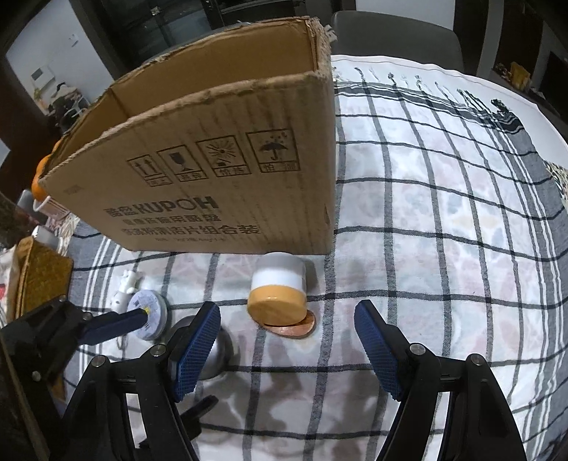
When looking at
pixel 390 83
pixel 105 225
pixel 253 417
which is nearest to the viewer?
pixel 253 417

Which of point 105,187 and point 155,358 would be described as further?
point 105,187

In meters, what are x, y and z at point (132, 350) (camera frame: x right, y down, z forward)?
(-0.159, 0.122, 0.173)

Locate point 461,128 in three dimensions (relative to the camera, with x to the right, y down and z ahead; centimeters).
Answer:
(25.9, -15.6, 23.3)

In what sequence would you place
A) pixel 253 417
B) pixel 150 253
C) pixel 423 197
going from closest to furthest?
1. pixel 253 417
2. pixel 423 197
3. pixel 150 253

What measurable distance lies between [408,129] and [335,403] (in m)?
0.307

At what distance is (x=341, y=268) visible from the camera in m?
0.178

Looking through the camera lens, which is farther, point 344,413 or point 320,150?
point 344,413

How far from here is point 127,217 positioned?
14.1cm

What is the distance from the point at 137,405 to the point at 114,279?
15.1 cm

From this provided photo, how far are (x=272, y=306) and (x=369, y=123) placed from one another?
249 millimetres

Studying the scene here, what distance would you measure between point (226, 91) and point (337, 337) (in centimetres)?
16.6

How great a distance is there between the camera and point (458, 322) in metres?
0.136

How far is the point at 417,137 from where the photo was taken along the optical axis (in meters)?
0.232

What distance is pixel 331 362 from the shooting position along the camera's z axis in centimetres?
14.6

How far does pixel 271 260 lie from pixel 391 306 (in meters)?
0.100

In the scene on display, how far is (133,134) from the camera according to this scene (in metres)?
0.073

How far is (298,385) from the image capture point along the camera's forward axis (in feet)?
0.463

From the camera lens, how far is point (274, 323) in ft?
0.494

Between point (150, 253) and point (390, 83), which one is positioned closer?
point (150, 253)

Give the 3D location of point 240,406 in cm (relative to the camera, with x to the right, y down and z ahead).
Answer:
(-3.5, 13.9, 13.8)

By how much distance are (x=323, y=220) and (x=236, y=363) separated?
0.130 metres

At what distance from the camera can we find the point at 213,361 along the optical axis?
0.440 ft
